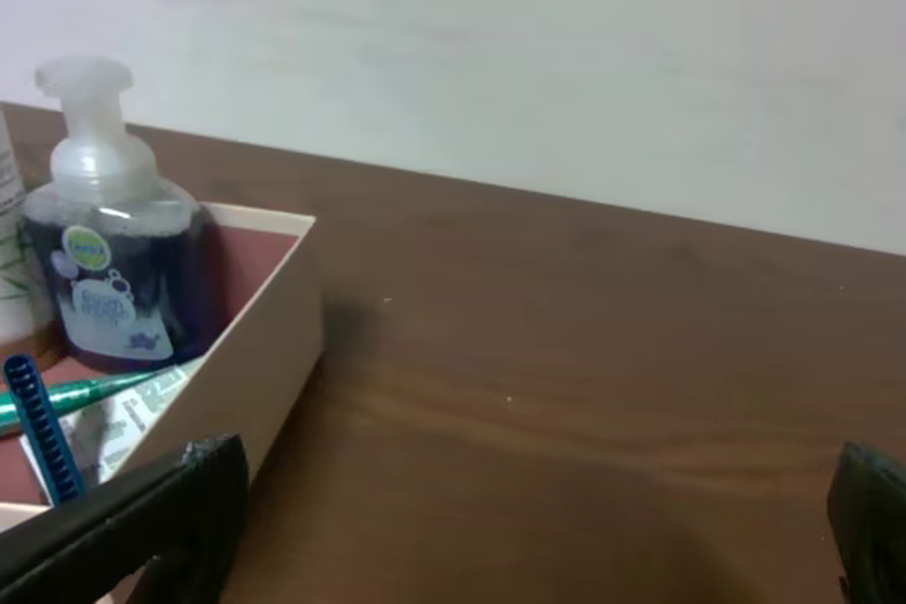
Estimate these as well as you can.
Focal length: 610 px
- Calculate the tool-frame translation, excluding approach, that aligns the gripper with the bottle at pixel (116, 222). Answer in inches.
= left 7.5 and down 1.0
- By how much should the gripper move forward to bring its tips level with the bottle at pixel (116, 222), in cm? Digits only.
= 18.4
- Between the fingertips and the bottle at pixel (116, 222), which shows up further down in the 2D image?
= the fingertips
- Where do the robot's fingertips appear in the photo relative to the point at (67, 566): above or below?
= above
